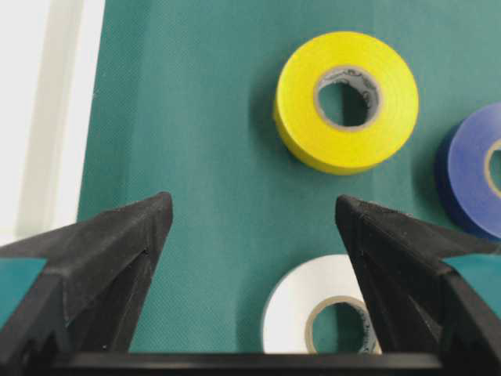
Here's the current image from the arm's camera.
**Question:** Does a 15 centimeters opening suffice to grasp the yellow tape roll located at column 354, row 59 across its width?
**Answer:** yep

